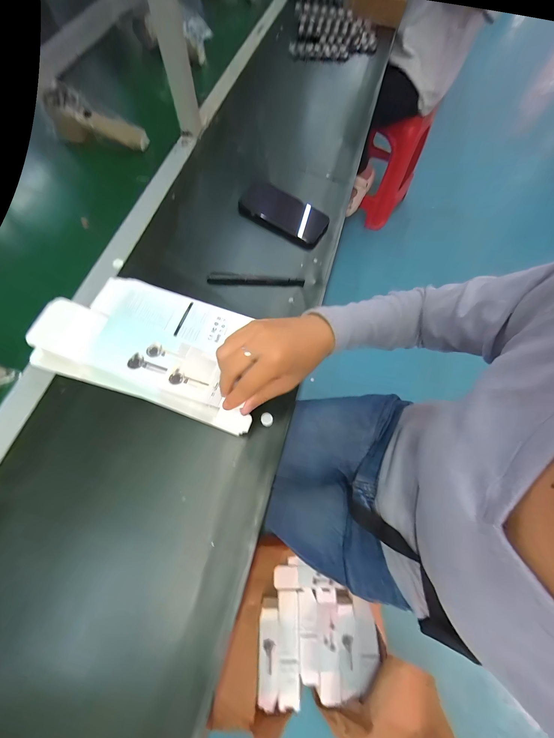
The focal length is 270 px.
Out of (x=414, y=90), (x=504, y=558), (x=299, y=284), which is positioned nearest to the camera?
(x=504, y=558)

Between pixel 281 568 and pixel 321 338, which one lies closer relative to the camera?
pixel 321 338

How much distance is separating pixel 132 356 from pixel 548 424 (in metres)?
0.368

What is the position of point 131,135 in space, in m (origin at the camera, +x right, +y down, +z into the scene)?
(-0.259, -0.417, 0.480)

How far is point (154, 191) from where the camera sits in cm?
45.9

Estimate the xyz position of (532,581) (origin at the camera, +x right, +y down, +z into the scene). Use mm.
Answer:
(161, 134, 170)

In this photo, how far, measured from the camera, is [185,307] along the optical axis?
1.069 ft

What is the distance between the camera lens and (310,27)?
69.9cm

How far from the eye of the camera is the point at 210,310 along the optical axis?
32.7 cm

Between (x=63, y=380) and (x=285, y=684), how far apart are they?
101.3 centimetres

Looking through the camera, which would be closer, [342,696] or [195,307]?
[195,307]

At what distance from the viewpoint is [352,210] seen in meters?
1.365

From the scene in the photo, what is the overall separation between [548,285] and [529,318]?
0.025 m

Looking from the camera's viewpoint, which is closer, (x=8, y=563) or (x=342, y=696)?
(x=8, y=563)

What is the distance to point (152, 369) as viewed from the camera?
297mm

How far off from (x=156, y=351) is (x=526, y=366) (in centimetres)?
34.0

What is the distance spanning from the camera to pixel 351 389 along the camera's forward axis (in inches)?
21.73

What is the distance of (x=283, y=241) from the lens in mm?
469

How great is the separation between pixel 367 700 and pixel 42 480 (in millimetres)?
1032

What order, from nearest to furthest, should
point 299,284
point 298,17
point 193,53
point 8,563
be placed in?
point 8,563 → point 299,284 → point 193,53 → point 298,17

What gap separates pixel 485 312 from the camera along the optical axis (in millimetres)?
253

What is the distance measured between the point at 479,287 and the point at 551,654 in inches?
11.08

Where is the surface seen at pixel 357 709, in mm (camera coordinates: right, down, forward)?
(221, 935, 740)
